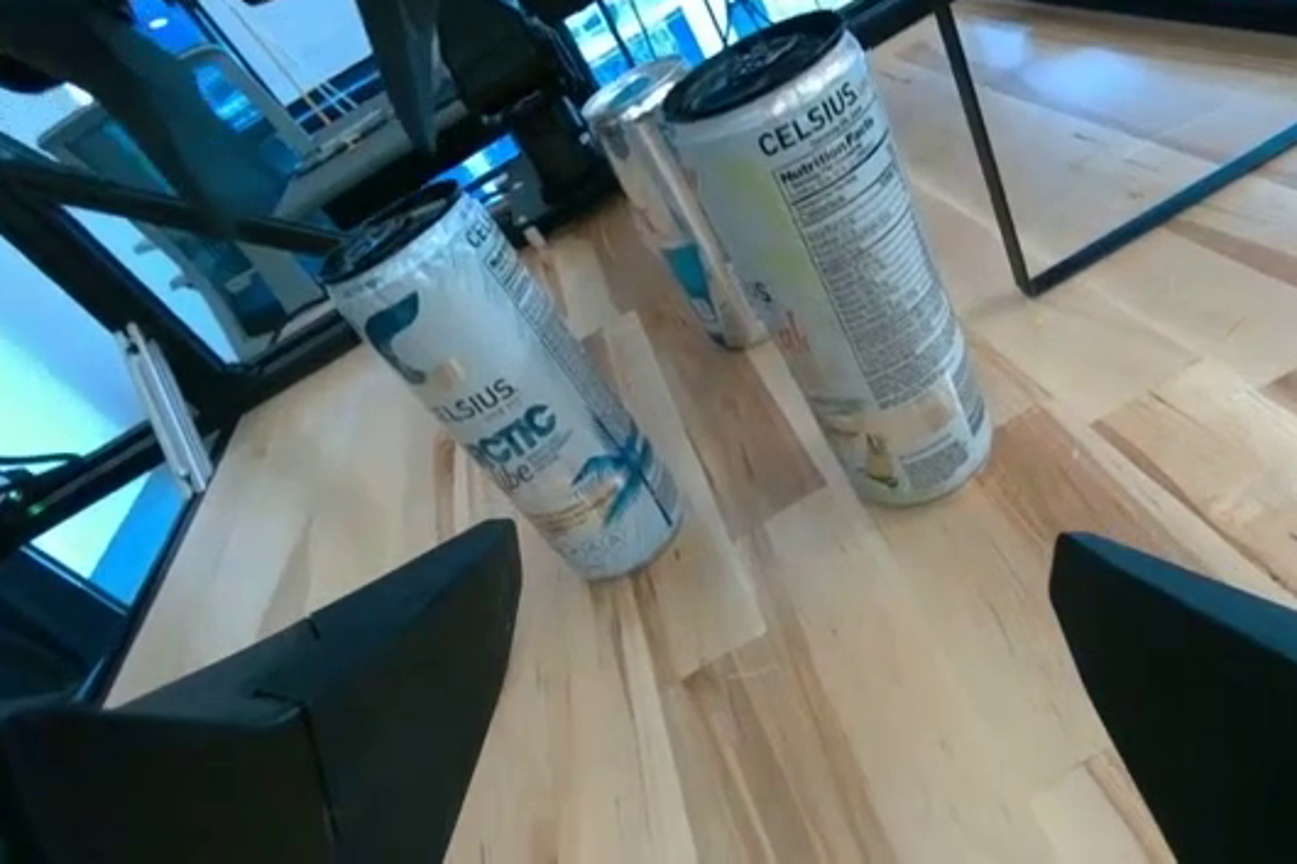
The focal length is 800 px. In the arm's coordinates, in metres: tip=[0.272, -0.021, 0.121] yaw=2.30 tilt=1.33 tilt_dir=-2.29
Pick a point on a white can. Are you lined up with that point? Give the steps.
White can: at (625, 104)
Where the gripper would land if lowered vertically: below the picture
Gap right in the picture ≈ -0.054 m
Gap up in the picture ≈ 0.272 m
Picture right, in the arm's axes = (cos(yaw), sin(yaw)) = (cos(2.30), sin(2.30)) = (-0.666, 0.746)
Picture up, in the arm's axes = (-sin(yaw), cos(yaw)) = (-0.746, -0.666)
Move = gap right × picture right + gap up × picture up = -0.054 × (-0.666, 0.746) + 0.272 × (-0.746, -0.666) = (-0.167, -0.221) m
Goal = tip + move = (0.272, -0.021) + (-0.167, -0.221) = (0.105, -0.242) m
Distance to move = √((-0.167)² + (-0.221)²) = 0.277 m
Lined up (within 0.02 m)? 0.277 ≥ 0.02, so no
